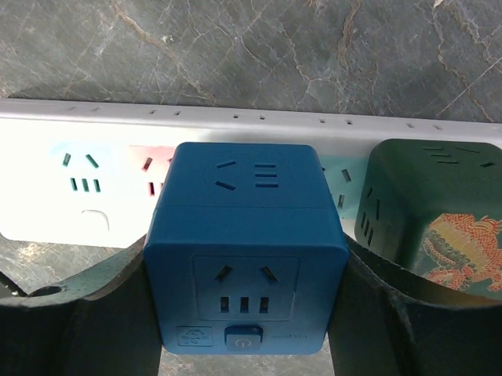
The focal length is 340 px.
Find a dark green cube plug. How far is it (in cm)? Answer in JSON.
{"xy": [468, 212], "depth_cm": 10.6}
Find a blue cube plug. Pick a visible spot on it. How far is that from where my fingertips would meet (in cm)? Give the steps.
Where the fingertips would meet: at (246, 227), depth ≈ 15.0 cm
Blue cube plug: at (249, 236), depth ≈ 9.7 cm
Ahead = object depth − fingertip depth = 9.7 − 15.0 = -5.3 cm
Right of the fingertips ≈ 0.1 cm
Down from the fingertips ≈ -0.3 cm
Distance = √(ahead² + right² + down²) = √((-5.3)² + 0.1² + (-0.3)²) = 5.3 cm
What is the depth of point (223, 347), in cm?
11.8
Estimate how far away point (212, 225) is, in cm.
10.1
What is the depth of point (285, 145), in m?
0.140
